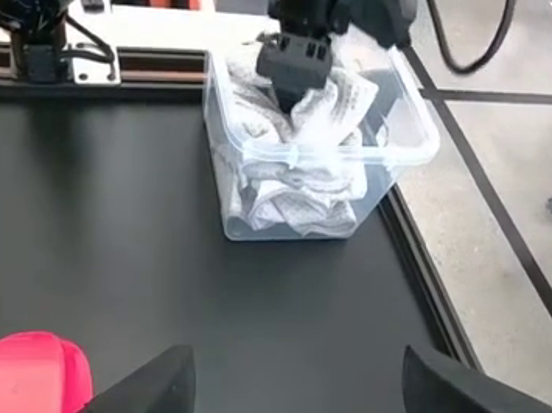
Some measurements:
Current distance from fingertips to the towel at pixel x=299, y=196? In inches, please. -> approx. 14.8 in
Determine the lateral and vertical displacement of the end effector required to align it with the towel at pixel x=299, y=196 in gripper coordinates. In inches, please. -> right 1.2 in / down 1.4 in
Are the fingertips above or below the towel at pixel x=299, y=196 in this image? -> below
